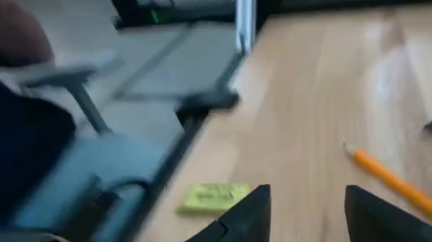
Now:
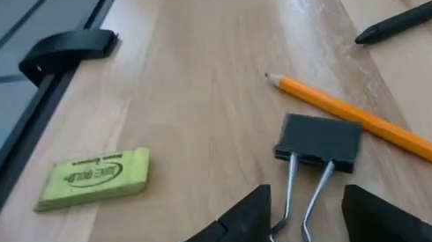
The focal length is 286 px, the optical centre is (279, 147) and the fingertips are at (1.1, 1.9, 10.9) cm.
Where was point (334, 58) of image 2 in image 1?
[403, 139]
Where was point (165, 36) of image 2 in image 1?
[273, 101]
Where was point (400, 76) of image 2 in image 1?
out of view
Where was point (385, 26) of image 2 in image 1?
out of view
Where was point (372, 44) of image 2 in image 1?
out of view
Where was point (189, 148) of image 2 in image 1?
[277, 193]
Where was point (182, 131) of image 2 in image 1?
[274, 179]
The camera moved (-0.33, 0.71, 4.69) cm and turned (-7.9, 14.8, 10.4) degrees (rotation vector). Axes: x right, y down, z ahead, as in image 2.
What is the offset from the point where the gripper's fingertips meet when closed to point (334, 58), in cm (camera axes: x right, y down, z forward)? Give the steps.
Same point in image 1: (403, 139)
Lens distortion: small
With the camera's turn undone = (403, 139) rotated by (7.9, -14.8, -10.4) degrees = (317, 86)
Disparity in y = 86 − 58 = 28 px
Pixels from centre = 86 − 147 = -61 px
Depth = (focal length × move down − pixels from centre × move ahead) / disparity = (286 × 0.71 − (-61) × 4.69) / 28 = (203.06 − (-286.09)) / 28 = 489.15 / 28 = 17.5 cm
Right of the camera = (x − centre x) × depth / focal length = (334 − 279) × 17.5 / 286 = 3.4 cm
Down from the camera = (y − centre y) × depth / focal length = (58 − 147) × 17.5 / 286 = -5.4 cm
From the fingertips = (right, down, depth) − fingertips = (3.4, -5.4, 17.5) − (1.1, 1.9, 10.9) = (2.3, -7.3, 6.6) cm
Would closing now pinch that exact spot? no
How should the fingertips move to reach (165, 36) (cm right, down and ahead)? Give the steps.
Same point in image 1: (273, 101)
Lens distortion: small
With the camera's turn undone = (273, 101) rotated by (7.9, -14.8, -10.4) degrees = (183, 65)
Disparity in y = 65 − 36 = 29 px
Pixels from centre = 65 − 147 = -82 px
Depth = (focal length × move down − pixels from centre × move ahead) / disparity = (286 × 0.71 − (-82) × 4.69) / 29 = (203.06 − (-384.58)) / 29 = 587.64 / 29 = 20.3 cm
Right of the camera ≈ -8.2 cm
Down from the camera ≈ -8.0 cm
From the fingertips = (right, down, depth) − fingertips = (-8.2, -8.0, 20.3) − (1.1, 1.9, 10.9) = (-9.3, -9.9, 9.4) cm
Would closing now pinch that exact spot? no
